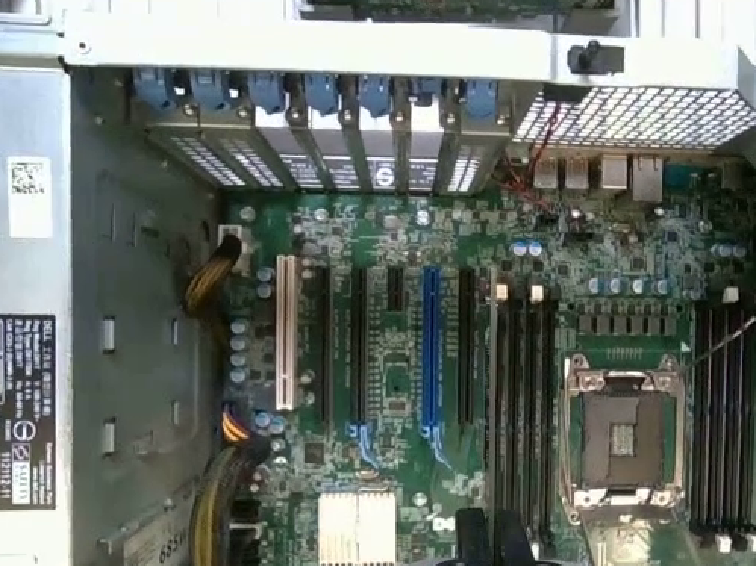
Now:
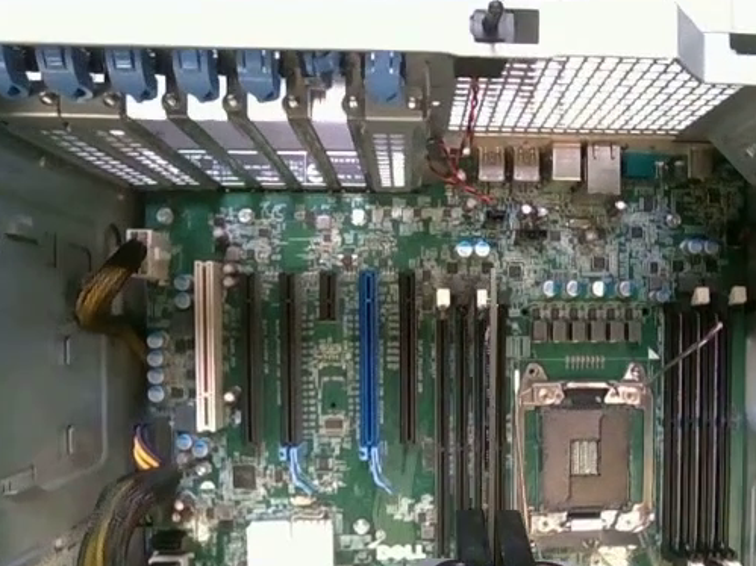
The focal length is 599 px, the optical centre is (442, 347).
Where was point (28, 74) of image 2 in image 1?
[176, 90]
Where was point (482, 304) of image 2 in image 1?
[535, 299]
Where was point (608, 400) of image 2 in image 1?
[644, 388]
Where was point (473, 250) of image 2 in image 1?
[527, 250]
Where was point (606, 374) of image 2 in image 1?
[643, 364]
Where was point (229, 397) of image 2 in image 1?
[306, 379]
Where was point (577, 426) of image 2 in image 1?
[617, 411]
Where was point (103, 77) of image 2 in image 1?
[238, 93]
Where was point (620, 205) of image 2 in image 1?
[659, 211]
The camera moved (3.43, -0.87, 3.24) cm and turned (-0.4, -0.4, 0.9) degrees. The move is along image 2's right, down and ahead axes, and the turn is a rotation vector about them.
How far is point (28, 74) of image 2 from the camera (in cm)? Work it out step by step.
In image 1: (176, 90)
Lens distortion: small
With the camera's turn undone = (176, 90) rotated by (0.4, 0.4, -0.9) degrees = (176, 90)
Parallax in x = 176 - 28 = 148 px
Pixels from centre = 176 - 442 = -266 px
Depth = (focal length · move right - pixels from centre · move ahead) / parallax = (599 · 3.43 - (-266) · 3.24) / 148 = (2054.57 - (-861.84)) / 148 = 2916.41 / 148 = 19.7 cm
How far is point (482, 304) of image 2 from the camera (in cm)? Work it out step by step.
In image 1: (535, 299)
Lens distortion: small
With the camera's turn undone = (535, 299) rotated by (0.4, 0.4, -0.9) degrees = (539, 293)
Parallax in x = 539 - 482 = 57 px
Pixels from centre = 539 - 442 = 97 px
Depth = (focal length · move right - pixels from centre · move ahead) / parallax = (599 · 3.43 - 97 · 3.24) / 57 = (2054.57 - 314.28) / 57 = 1740.29 / 57 = 30.5 cm
